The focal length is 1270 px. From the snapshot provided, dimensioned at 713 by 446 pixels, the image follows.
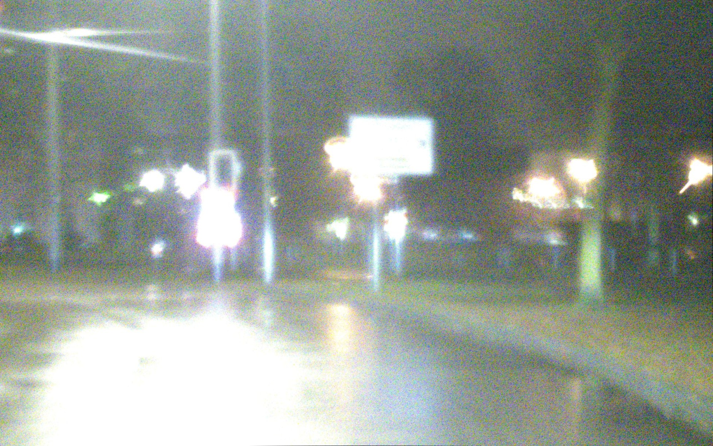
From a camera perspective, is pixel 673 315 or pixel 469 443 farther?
pixel 673 315

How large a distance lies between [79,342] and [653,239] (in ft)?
66.4

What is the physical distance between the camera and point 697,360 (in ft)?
43.2

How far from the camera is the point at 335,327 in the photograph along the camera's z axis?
24370mm

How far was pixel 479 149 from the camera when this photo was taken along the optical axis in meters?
24.8

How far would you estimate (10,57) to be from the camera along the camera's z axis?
28.4 m

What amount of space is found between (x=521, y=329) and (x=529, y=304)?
19.4ft

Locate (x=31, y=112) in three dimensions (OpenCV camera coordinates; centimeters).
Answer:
(-724, -235, 2851)

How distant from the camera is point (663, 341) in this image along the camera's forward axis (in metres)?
15.6

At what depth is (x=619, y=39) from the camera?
64.9 ft

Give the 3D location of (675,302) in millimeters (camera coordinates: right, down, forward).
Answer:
(5533, 1439, 21892)

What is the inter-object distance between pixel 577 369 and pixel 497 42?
9148 millimetres

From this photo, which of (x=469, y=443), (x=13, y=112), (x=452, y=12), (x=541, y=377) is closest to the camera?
(x=469, y=443)

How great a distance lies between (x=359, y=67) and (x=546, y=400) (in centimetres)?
1413

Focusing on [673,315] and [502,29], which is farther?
[502,29]

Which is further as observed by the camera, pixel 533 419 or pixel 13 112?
pixel 13 112

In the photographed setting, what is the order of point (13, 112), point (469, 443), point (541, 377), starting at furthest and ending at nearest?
point (13, 112)
point (541, 377)
point (469, 443)

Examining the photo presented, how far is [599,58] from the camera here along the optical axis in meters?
21.7

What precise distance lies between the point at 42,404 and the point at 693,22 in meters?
12.3

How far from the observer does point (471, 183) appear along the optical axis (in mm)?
24829

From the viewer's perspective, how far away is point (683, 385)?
11.0 meters

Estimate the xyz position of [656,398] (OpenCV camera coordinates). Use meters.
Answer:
(2.56, 1.51, 10.75)

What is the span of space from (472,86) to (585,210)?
18.7ft
